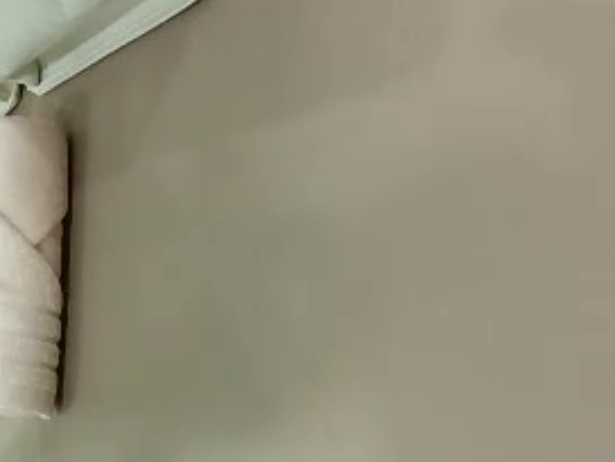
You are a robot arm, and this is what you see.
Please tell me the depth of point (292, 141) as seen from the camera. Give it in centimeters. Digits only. 39.0
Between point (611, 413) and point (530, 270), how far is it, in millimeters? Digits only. 58
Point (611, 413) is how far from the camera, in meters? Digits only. 0.251
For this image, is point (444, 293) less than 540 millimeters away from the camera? Yes
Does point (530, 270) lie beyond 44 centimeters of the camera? No
